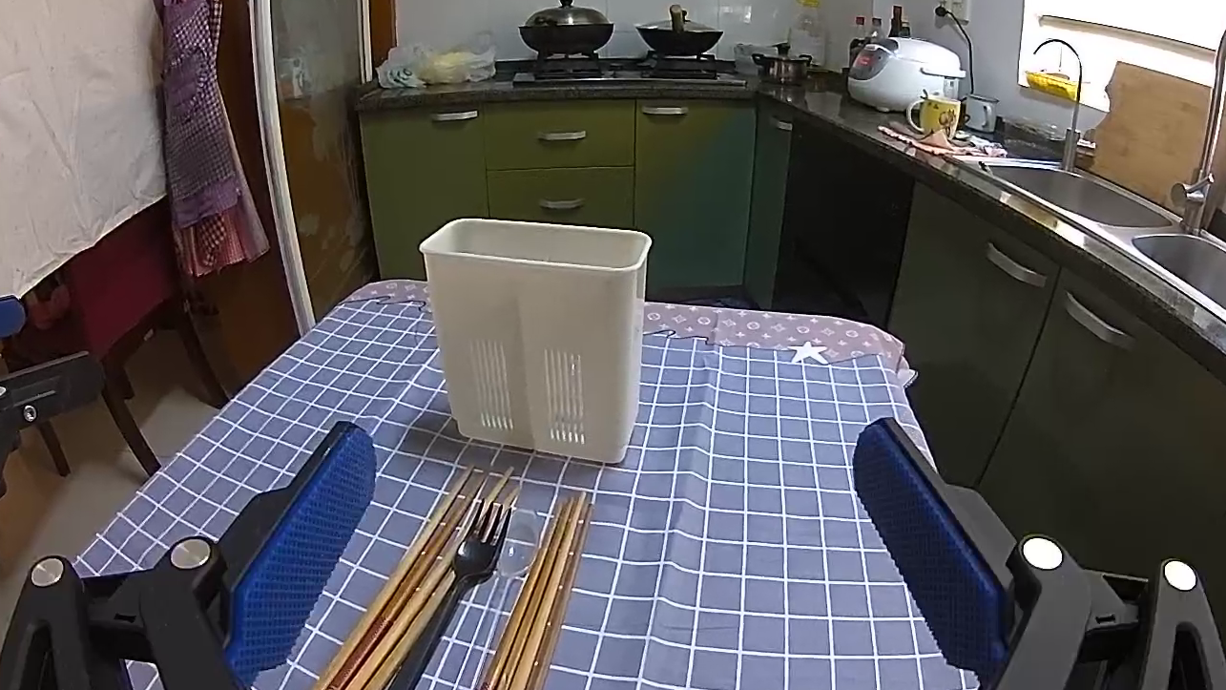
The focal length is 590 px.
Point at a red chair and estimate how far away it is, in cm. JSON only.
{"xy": [106, 324], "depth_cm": 99.9}
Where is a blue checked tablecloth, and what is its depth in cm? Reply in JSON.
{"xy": [753, 553], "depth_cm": 32.7}
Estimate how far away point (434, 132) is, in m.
1.736
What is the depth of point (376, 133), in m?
1.716
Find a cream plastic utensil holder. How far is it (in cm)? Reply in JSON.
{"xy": [540, 336], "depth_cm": 36.7}
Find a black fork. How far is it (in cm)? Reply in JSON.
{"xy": [449, 604], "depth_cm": 29.1}
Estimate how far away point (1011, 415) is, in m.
0.721
